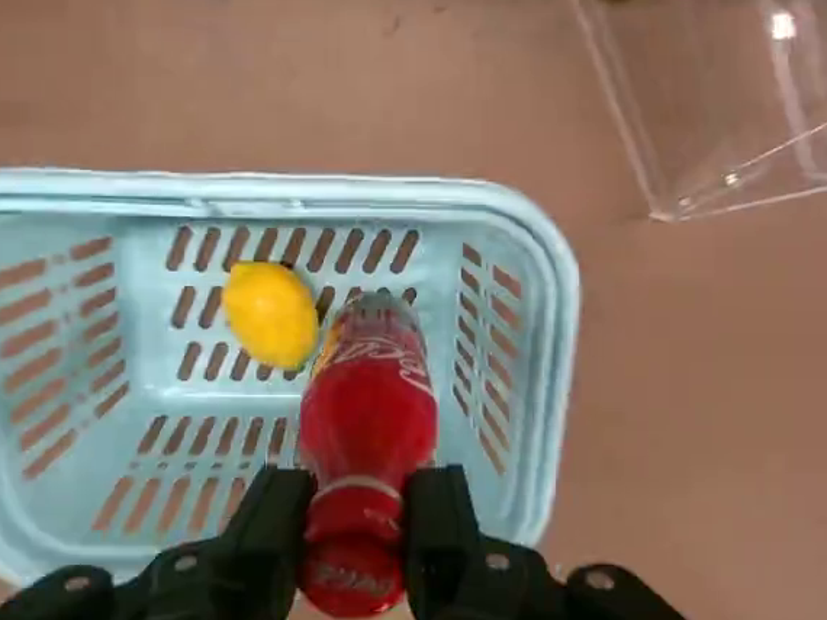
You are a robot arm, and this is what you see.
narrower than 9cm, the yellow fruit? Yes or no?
Yes

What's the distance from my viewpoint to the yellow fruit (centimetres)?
About 39.6cm

